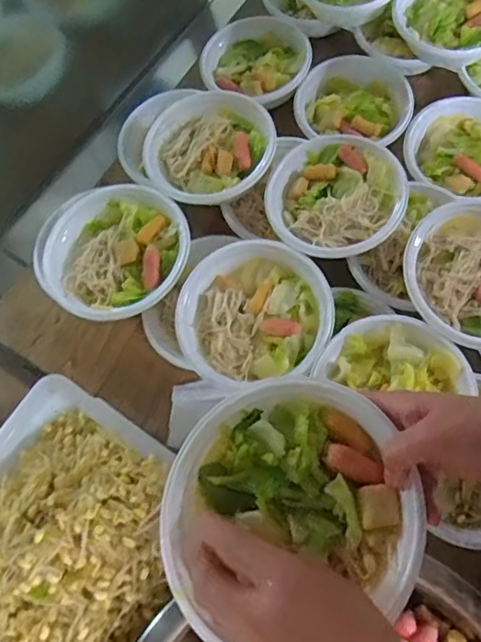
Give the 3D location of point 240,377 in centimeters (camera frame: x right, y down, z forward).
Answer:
(0.3, 5.4, 58.3)

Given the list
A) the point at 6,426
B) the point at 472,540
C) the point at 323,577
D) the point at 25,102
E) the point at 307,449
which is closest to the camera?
the point at 323,577

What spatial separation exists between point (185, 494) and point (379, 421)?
13.6 centimetres

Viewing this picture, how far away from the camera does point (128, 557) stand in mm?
555

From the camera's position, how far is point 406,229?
66.0 centimetres

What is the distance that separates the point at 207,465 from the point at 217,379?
0.630 ft

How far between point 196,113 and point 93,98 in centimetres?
31.1

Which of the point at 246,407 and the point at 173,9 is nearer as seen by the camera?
the point at 246,407

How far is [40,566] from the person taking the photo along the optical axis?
21.47 inches

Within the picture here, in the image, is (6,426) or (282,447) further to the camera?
(6,426)

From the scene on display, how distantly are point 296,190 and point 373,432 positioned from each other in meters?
0.348

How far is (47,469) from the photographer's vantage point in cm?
61.6

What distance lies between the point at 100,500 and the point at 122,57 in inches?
26.99

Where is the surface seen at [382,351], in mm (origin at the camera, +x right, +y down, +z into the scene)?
(152, 31, 580)

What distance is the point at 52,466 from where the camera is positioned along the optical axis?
2.026ft

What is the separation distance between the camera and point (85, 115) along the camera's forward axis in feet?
3.000

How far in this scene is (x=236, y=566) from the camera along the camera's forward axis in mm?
337

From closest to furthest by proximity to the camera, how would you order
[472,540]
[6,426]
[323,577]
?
[323,577]
[472,540]
[6,426]

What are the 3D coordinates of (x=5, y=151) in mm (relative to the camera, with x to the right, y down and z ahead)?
(-353, -261, 857)

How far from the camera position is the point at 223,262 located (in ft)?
2.026

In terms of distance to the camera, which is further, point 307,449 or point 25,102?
point 25,102

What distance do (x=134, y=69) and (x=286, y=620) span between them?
2.808ft

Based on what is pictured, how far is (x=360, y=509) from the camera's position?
0.376 m
